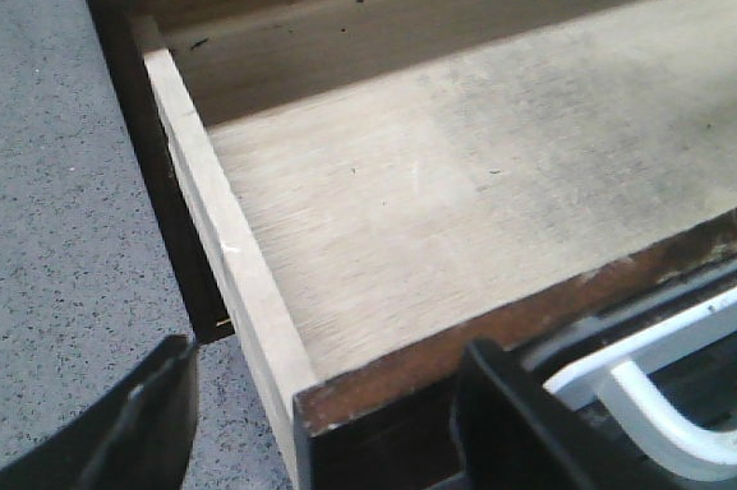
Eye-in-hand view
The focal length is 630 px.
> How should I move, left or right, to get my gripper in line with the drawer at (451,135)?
right
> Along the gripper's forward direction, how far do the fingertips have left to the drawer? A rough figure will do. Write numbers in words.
seven inches
